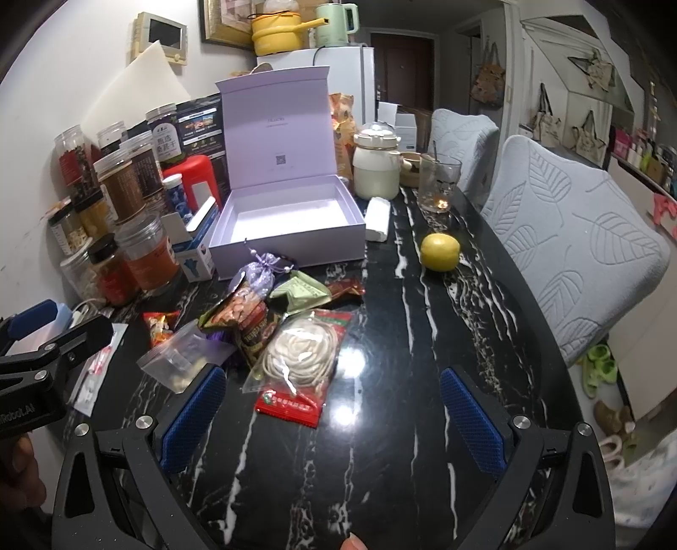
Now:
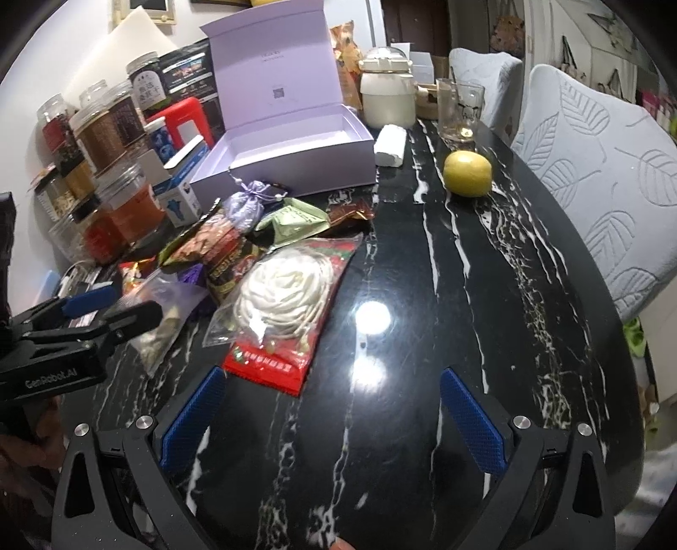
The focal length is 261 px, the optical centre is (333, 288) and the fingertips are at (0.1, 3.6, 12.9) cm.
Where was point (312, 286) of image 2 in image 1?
[322, 350]
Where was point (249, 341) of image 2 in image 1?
[276, 388]
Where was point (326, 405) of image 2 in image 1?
[336, 433]
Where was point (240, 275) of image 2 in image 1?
[266, 338]
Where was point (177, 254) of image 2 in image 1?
[217, 319]
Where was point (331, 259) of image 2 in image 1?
[334, 328]
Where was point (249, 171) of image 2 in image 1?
[261, 244]
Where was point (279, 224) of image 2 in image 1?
[292, 297]
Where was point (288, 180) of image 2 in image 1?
[293, 253]
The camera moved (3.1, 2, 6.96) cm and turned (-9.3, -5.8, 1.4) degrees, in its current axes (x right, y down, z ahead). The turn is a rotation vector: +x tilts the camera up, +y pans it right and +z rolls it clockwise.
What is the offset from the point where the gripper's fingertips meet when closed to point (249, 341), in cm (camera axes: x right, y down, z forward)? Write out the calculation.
Match in image 1: (276, 388)
Lens distortion: small
Without the rotation = (276, 388) rotated by (9.3, 5.8, -1.4) degrees = (307, 342)
Parallax in x = 307 - 249 = 58 px
Pixels from centre = 307 - 333 = -26 px
Depth = (focal length × move right - pixels from centre × move ahead) / parallax = (261 × 3.1 - (-26) × 6.96) / 58 = (809.1 - (-180.96)) / 58 = 990.06 / 58 = 17.1 cm
Right of the camera ≈ -5.7 cm
Down from the camera ≈ 3.6 cm
Offset = (right, down, depth) - fingertips = (-5.7, 3.6, 17.1) - (0.1, 3.6, 12.9) = (-5.8, 0.0, 4.2) cm
Is that point where the fingertips would close? no
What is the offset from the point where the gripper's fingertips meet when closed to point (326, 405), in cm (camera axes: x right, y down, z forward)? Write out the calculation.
Match in image 1: (336, 433)
Lens distortion: significant, but it mostly cancels in the depth
Without the rotation = (336, 433) rotated by (9.3, 5.8, -1.4) degrees = (364, 382)
Parallax in x = 364 - 326 = 38 px
Pixels from centre = 364 - 333 = 31 px
Depth = (focal length × move right - pixels from centre × move ahead) / parallax = (261 × 3.1 - 31 × 6.96) / 38 = (809.1 - 215.76) / 38 = 593.34 / 38 = 15.6 cm
Right of the camera ≈ -0.4 cm
Down from the camera ≈ 7.5 cm
Offset = (right, down, depth) - fingertips = (-0.4, 7.5, 15.6) - (0.1, 3.6, 12.9) = (-0.5, 3.9, 2.7) cm
Is that point where the fingertips would close? no
